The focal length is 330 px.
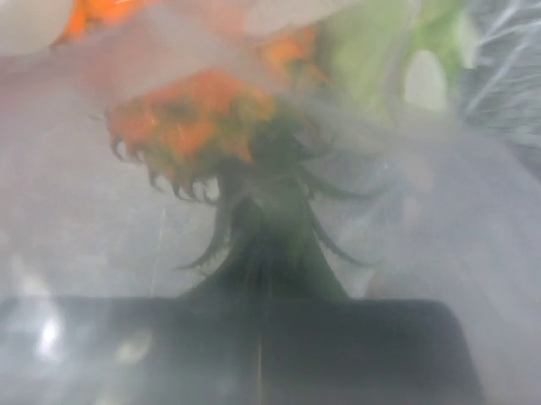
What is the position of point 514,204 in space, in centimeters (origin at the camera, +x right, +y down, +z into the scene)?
(16.6, 0.3, 22.9)

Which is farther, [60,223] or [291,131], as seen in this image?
[60,223]

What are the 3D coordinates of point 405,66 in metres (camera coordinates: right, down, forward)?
(0.086, -0.090, 0.220)

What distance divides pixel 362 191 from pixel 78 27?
259mm

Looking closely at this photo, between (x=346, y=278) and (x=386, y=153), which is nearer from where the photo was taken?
(x=386, y=153)

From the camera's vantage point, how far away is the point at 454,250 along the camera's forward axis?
247 mm

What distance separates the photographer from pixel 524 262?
0.239 meters

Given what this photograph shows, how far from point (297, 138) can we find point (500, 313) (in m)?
0.206

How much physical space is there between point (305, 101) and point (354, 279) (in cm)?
14.6

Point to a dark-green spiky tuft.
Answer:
(270, 198)

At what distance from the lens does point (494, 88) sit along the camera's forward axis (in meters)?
0.213

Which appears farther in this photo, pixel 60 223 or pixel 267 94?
pixel 60 223

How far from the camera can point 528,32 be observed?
0.658 ft

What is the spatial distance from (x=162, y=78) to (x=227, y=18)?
0.229ft

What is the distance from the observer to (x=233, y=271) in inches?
3.92

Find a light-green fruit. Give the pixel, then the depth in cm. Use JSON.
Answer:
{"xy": [380, 59], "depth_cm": 22.2}

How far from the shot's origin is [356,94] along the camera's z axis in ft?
0.760

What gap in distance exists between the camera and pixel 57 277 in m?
0.341

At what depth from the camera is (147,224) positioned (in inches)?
11.74
